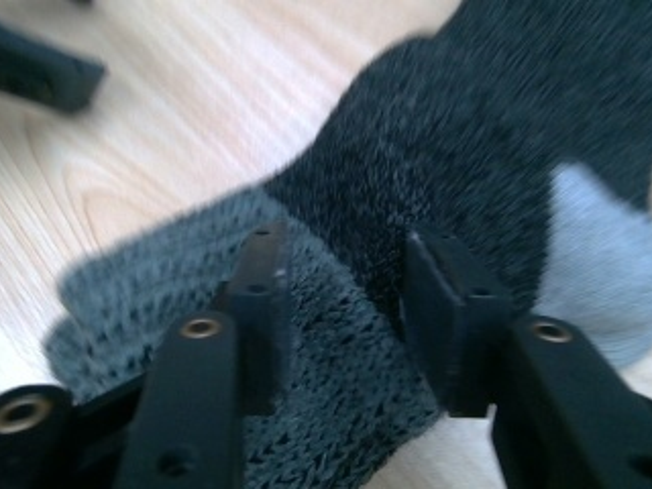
Question: What is the true 3D distance from the spot at (x=282, y=235) to the spot at (x=60, y=123), in cm? Tell me briefly.
Answer: Roughly 12.3 centimeters.

Question: So is the spot at (x=532, y=239) further from the camera than 5.7 centimeters, would you say?
Answer: yes

Question: Which one is closer to the lens, the spot at (x=282, y=235) or the spot at (x=481, y=27), in this image? Tell me briefly.
Answer: The spot at (x=282, y=235) is closer.

Question: What distance is there between the spot at (x=19, y=267) and the spot at (x=557, y=151), in cm? Tell me briefly.
Answer: Somewhere around 19.2 centimeters.

Question: From where the camera stands, is the spot at (x=557, y=151) or the spot at (x=449, y=445) closer? Tell me briefly.
Answer: Looks like the spot at (x=449, y=445).

